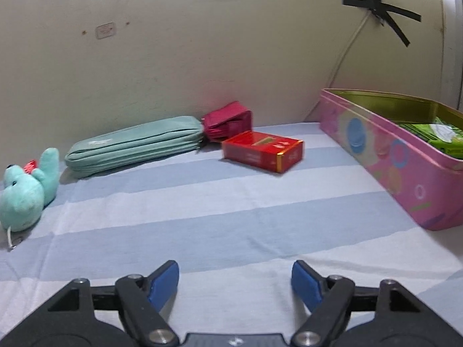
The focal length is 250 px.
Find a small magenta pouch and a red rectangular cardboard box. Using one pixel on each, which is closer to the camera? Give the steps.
Small magenta pouch: pixel (228, 124), depth ≈ 32.4 cm
Red rectangular cardboard box: pixel (263, 151), depth ≈ 26.1 cm
Comparison: 26.1 < 32.4
Closer to the camera: red rectangular cardboard box
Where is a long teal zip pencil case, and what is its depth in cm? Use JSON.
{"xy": [134, 145], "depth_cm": 31.4}
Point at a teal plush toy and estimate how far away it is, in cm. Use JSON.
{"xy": [28, 190], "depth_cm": 19.7}
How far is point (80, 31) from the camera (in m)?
0.26
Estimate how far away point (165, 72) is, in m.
0.34
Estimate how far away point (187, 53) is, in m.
0.33
